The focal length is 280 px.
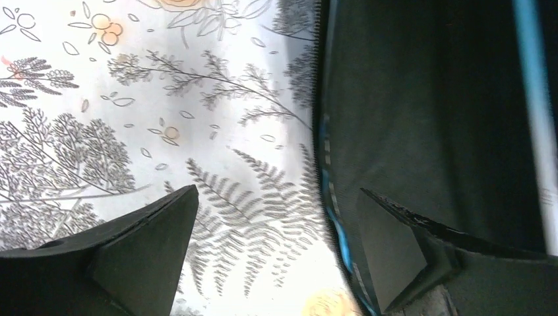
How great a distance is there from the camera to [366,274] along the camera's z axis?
7.96 inches

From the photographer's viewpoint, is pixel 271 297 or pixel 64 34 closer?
pixel 64 34

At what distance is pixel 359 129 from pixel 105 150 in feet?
0.52

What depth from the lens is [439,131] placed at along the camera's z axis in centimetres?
20.2

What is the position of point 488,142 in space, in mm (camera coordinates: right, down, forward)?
(154, -12, 206)

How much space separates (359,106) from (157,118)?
0.422ft

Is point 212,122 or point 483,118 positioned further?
point 483,118

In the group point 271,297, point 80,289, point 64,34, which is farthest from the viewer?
point 271,297

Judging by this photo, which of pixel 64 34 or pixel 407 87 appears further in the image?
pixel 407 87

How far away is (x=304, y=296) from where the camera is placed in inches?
7.71

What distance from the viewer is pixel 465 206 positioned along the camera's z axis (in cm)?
21.0

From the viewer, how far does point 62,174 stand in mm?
163

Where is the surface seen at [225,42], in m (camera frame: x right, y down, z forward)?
(-0.033, -0.070, 0.173)

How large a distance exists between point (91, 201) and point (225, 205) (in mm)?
78

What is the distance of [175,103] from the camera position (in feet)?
0.56

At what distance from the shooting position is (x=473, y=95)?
0.660 ft

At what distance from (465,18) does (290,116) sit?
14.2 cm

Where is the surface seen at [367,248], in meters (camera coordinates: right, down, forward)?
(0.042, 0.043, 0.134)

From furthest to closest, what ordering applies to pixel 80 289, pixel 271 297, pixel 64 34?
1. pixel 271 297
2. pixel 64 34
3. pixel 80 289

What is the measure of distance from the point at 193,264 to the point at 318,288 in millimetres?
88

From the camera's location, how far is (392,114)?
0.20 m

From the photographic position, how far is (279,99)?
181mm

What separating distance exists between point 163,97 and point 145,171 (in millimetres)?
46
